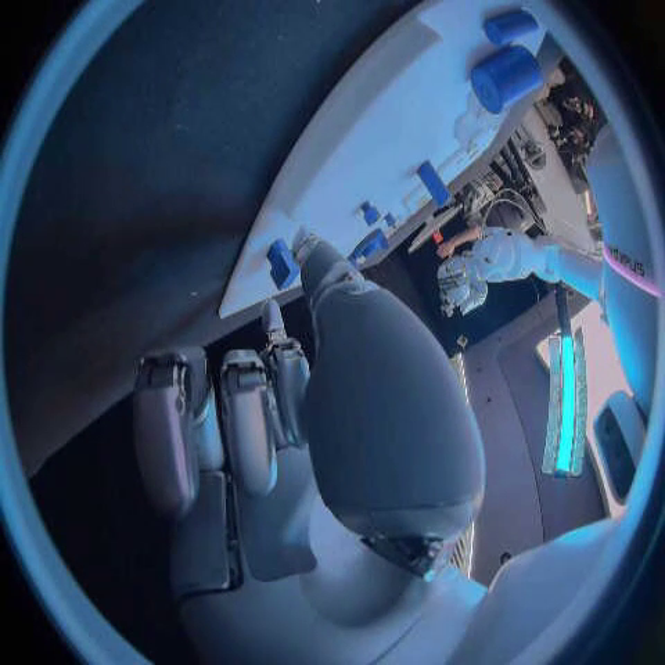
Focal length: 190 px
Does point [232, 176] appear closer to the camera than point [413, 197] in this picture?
Yes.

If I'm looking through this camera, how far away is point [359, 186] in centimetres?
About 11.6 cm.

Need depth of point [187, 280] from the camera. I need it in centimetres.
About 10.5 cm.

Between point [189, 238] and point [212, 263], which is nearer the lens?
Point [189, 238].

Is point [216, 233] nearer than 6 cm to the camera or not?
No.

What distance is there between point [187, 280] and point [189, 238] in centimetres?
About 3.2 cm.

